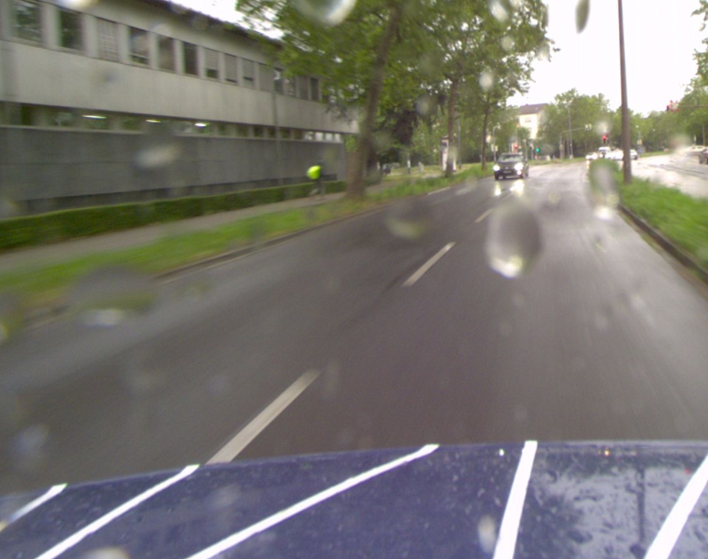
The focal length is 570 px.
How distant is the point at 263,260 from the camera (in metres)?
10.8

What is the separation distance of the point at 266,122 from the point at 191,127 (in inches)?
202

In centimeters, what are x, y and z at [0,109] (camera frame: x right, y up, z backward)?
(-1031, 550, -2089)

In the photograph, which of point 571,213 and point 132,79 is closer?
point 571,213

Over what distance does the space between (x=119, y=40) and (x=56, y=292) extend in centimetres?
1818

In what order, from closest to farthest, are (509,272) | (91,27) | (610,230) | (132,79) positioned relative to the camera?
(509,272) < (610,230) < (91,27) < (132,79)

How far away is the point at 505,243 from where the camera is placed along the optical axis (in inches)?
396

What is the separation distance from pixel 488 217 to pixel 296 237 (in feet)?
15.5

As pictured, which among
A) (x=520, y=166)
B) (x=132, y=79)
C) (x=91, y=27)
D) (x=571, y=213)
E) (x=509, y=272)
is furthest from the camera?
(x=520, y=166)

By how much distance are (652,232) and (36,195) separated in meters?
20.0

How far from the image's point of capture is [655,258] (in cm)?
764

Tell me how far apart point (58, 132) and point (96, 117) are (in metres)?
3.06

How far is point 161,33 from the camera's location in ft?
84.4

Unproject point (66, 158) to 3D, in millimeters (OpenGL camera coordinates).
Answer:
(-9342, 4434, -23045)

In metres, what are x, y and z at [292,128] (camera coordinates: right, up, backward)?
(-3.50, 9.25, -36.61)

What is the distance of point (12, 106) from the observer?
67.0 feet

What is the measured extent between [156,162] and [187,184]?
6.71ft

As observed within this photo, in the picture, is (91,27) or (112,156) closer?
(91,27)

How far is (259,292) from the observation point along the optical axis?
8.29 m

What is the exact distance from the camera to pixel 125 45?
79.2 ft

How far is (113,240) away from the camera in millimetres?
16862

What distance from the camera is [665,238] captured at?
8036 millimetres

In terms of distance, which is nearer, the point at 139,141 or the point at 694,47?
the point at 139,141
